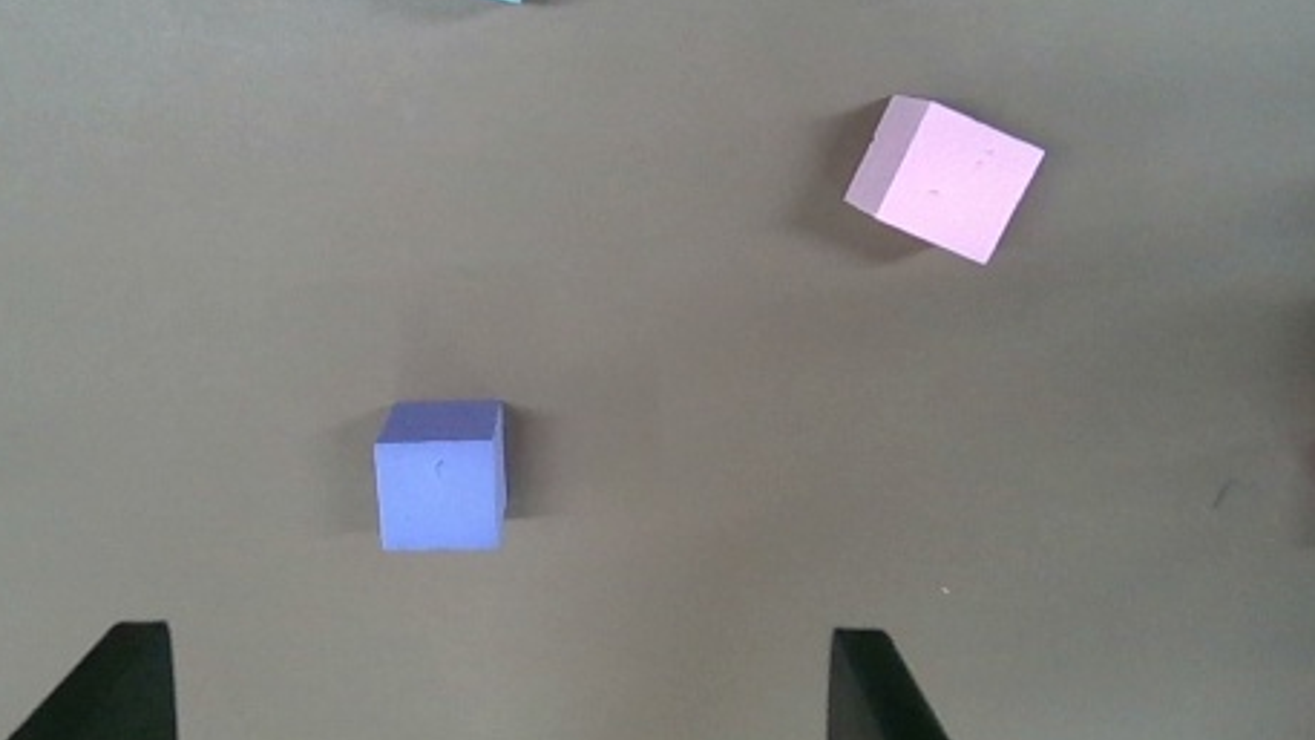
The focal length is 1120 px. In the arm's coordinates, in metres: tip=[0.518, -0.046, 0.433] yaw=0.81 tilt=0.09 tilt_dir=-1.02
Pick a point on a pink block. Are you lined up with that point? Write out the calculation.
Pink block: at (942, 174)
Where the gripper would land: (570, 245)
Gap right in the image ~ 0.176 m
Gap up in the image ~ 0.042 m
Image right, in the arm's axes = (cos(yaw), sin(yaw)) = (cos(0.81), sin(0.81)) = (0.689, 0.724)
Image up, in the arm's axes = (-sin(yaw), cos(yaw)) = (-0.724, 0.689)
Move = gap right * image right + gap up * image up = 0.176 * (0.689, 0.724) + 0.042 * (-0.724, 0.689) = (0.091, 0.156) m
Target = tip + move = (0.518, -0.046) + (0.091, 0.156) = (0.609, 0.110) m
Length of the move = sqrt(0.091**2 + 0.156**2) = 0.181 m
Lined up (within 0.02 m)? 0.181 >= 0.02, so no
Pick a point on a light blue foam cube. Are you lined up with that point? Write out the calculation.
Light blue foam cube: at (441, 488)
Where the gripper would land: (570, 245)
Gap right in the image ~ -0.067 m
Gap up in the image ~ -0.116 m
Image right, in the arm's axes = (cos(yaw), sin(yaw)) = (cos(0.81), sin(0.81)) = (0.689, 0.724)
Image up, in the arm's axes = (-sin(yaw), cos(yaw)) = (-0.724, 0.689)
Move = gap right * image right + gap up * image up = -0.067 * (0.689, 0.724) + (-0.116) * (-0.724, 0.689) = (0.038, -0.128) m
Target = tip + move = (0.518, -0.046) + (0.038, -0.128) = (0.556, -0.174) m
Length of the move = sqrt(0.038**2 + (-0.128)**2) = 0.134 m
Lined up (within 0.02 m)? 0.134 >= 0.02, so no
